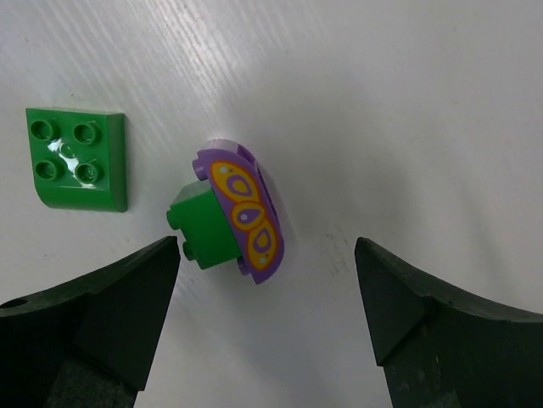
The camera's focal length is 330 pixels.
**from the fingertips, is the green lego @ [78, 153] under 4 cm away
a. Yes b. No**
b

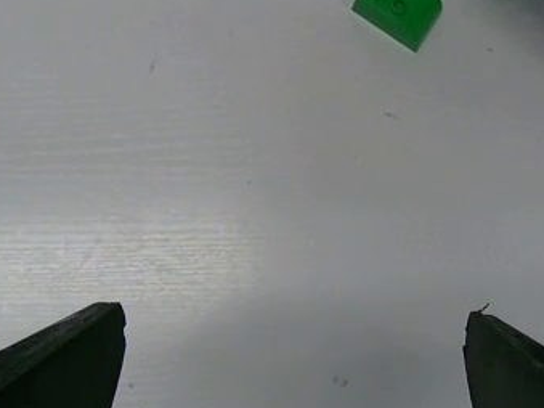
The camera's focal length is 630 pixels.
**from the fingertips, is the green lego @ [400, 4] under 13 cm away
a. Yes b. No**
b

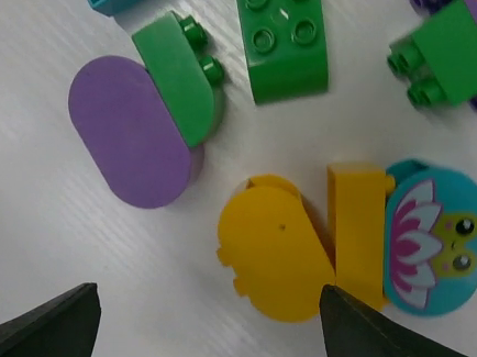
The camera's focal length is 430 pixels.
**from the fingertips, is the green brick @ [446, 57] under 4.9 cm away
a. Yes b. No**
b

